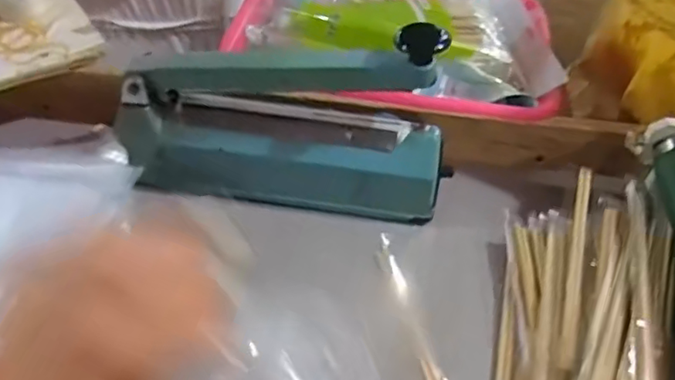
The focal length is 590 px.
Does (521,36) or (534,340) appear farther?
(521,36)

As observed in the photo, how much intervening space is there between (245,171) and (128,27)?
0.524m

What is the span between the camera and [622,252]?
0.480 m

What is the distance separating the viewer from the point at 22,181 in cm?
50.4

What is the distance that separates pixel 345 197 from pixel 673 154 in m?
0.286

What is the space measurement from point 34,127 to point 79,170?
11.2cm

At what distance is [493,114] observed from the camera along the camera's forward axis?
58.7 cm

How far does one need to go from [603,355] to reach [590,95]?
488 mm

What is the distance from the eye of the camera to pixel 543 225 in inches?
21.21

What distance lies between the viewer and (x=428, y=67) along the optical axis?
482 millimetres

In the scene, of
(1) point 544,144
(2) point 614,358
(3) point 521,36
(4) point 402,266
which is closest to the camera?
(2) point 614,358

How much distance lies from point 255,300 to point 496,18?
1.475 ft

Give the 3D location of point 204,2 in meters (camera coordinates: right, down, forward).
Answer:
(-0.203, -0.285, 0.892)

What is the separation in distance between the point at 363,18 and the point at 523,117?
0.617ft

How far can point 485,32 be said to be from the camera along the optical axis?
2.153 ft

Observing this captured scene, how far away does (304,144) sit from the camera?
1.744ft

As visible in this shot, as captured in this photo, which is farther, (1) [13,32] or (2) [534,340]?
(1) [13,32]

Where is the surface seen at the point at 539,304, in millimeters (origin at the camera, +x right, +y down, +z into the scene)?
(166, 94, 482)

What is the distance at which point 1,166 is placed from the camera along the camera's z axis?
1.703ft

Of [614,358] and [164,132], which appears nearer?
[614,358]

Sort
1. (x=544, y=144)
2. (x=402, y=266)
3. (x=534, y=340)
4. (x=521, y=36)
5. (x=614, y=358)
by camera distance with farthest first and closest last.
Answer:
(x=521, y=36), (x=544, y=144), (x=402, y=266), (x=534, y=340), (x=614, y=358)

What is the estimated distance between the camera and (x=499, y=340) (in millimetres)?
484

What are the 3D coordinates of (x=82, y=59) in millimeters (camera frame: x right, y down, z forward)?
(-259, -133, 595)
